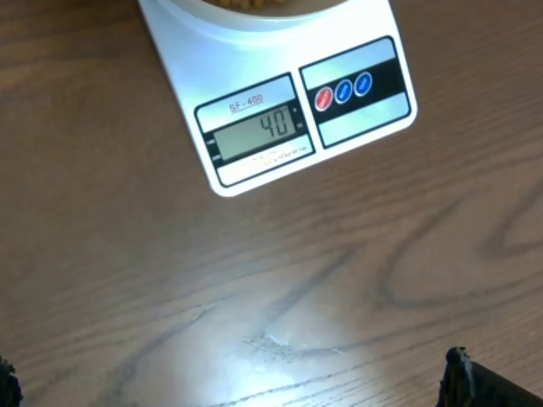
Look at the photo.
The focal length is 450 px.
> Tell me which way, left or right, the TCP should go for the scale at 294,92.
right
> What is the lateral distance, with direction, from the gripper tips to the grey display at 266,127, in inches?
right by 0.9 inches
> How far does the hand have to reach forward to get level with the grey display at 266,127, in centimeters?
21.9 centimeters
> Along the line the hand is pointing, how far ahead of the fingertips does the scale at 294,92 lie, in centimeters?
22.8 centimeters
